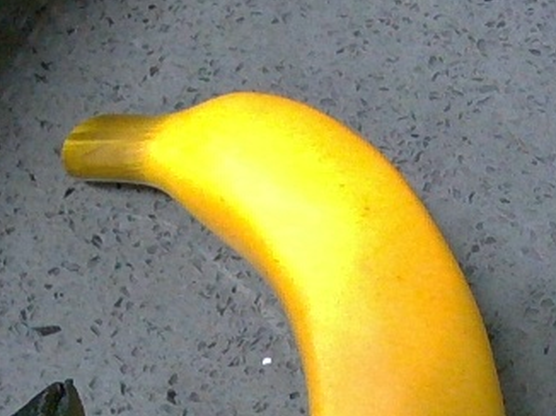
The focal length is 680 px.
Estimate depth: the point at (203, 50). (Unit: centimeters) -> around 19.6 centimeters
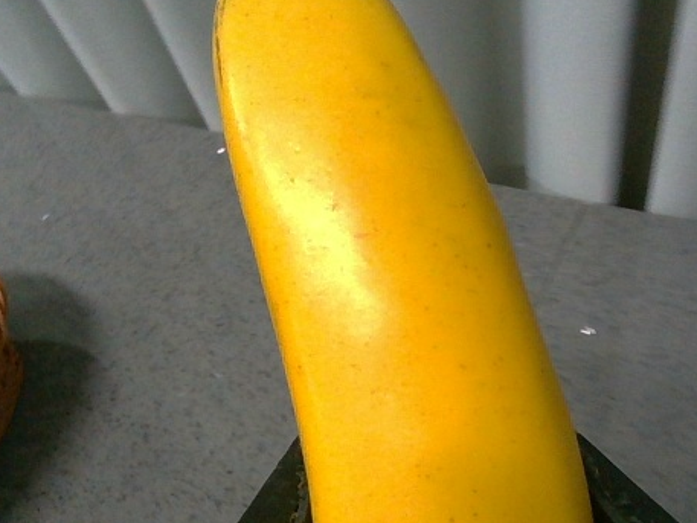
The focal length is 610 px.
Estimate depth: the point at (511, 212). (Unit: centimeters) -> around 38.5 centimeters
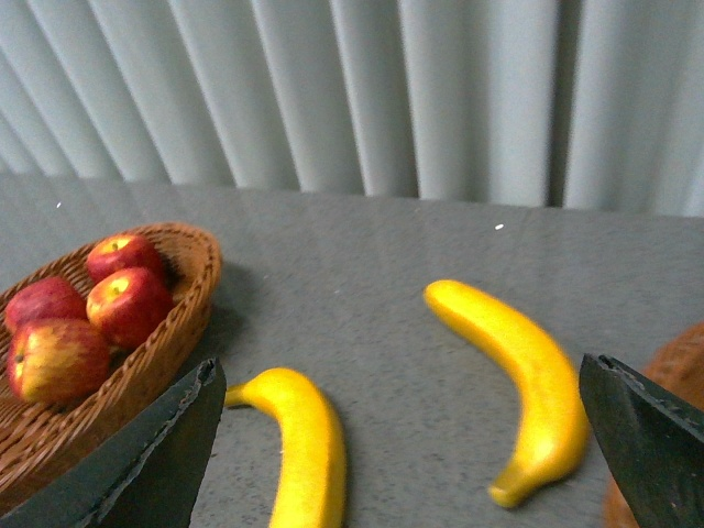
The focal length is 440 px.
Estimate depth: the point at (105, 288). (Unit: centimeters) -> around 38.8 centimeters
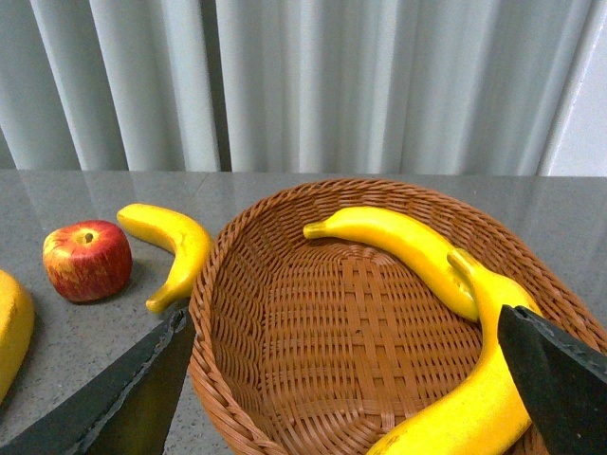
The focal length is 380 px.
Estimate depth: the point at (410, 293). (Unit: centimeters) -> around 33.4 centimeters
